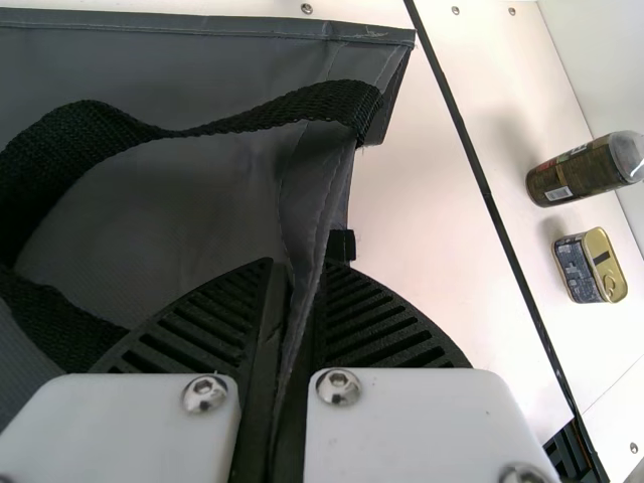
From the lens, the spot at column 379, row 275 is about 42.6 cm away.
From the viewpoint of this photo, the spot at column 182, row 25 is 32.3 cm away.
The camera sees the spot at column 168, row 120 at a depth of 31.2 cm.
